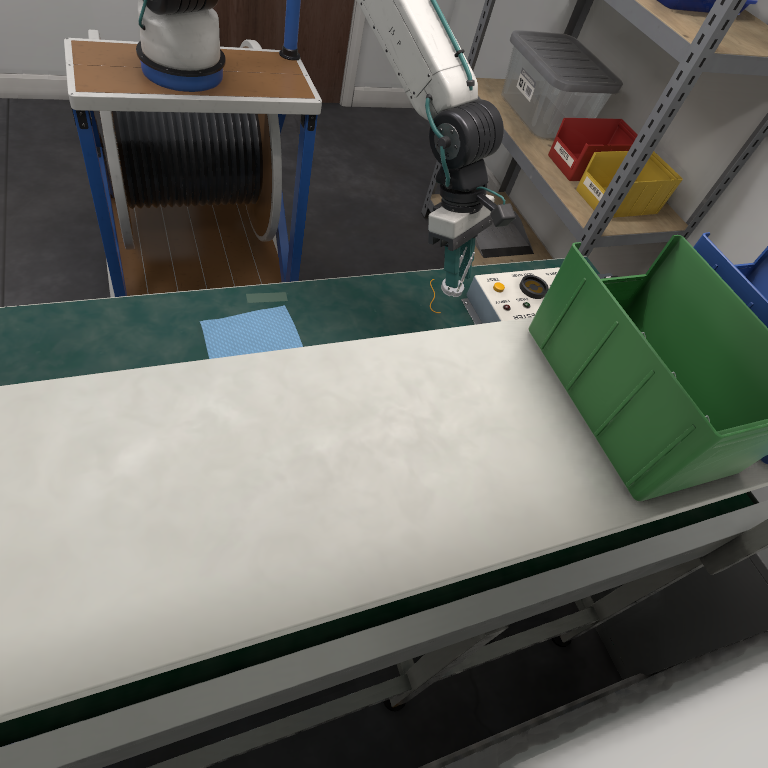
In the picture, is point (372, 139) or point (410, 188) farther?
point (372, 139)

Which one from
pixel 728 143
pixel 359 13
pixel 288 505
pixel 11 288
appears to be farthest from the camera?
pixel 359 13

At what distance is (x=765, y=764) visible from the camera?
0.620 feet

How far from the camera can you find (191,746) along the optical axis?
1216 millimetres

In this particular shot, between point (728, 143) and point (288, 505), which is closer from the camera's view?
point (288, 505)

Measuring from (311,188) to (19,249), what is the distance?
3.747ft

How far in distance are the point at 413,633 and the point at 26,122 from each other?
2648mm

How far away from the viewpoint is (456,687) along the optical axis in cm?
139.3

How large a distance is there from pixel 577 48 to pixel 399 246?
0.927 metres

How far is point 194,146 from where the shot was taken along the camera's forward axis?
5.129 ft

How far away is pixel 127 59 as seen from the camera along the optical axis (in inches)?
49.02

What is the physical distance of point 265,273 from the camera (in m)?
1.905

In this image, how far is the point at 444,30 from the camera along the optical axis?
769 mm

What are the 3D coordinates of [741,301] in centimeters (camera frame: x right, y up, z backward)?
(35.7, 8.2, -57.3)

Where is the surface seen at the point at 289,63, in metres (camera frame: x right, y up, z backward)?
(-0.228, 0.773, -1.384)

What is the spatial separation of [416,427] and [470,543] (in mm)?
121

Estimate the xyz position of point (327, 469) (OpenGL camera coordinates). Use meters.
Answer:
(-0.050, -0.075, -0.506)

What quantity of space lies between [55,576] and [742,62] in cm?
161.6

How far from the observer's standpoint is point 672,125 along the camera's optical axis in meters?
1.774

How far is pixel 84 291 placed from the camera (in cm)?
189.8

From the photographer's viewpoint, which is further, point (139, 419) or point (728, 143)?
point (728, 143)

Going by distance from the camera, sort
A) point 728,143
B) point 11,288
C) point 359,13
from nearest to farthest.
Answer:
point 728,143
point 11,288
point 359,13

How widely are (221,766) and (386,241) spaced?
1.856 meters
